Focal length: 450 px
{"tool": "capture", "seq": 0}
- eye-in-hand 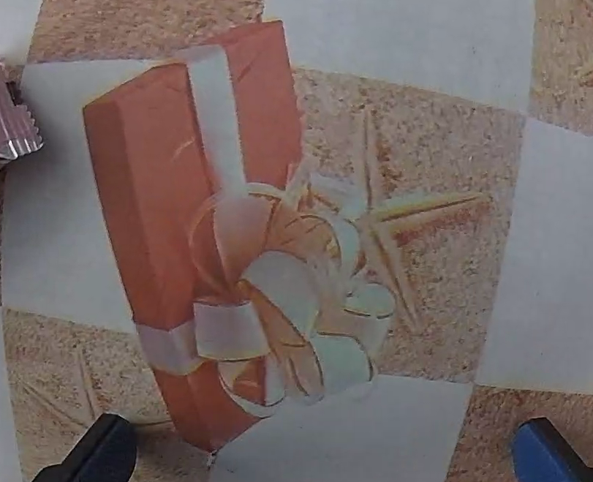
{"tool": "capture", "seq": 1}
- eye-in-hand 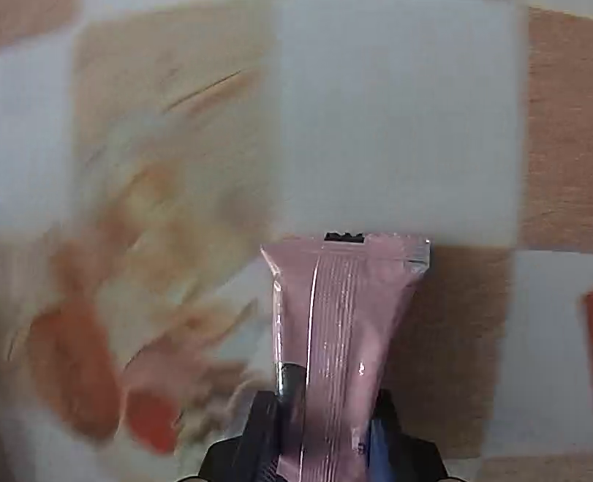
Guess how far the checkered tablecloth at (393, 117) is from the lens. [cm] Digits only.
11.2
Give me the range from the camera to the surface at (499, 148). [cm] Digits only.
10.8
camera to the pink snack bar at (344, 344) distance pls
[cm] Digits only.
10.3
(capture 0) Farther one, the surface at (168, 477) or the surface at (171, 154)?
surface at (168, 477)
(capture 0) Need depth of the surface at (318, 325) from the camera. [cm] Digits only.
11.7
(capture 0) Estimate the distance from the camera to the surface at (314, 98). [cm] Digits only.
10.7
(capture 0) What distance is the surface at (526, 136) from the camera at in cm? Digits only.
10.8
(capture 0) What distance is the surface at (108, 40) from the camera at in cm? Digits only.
9.7
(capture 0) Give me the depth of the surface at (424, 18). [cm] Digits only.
10.5
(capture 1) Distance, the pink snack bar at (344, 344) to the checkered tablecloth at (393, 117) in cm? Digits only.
5.8
